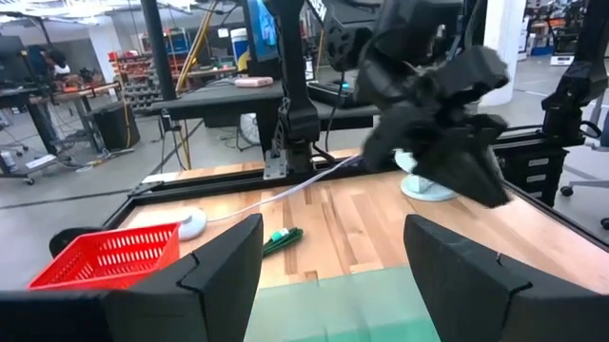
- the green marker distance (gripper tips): 36.6 cm
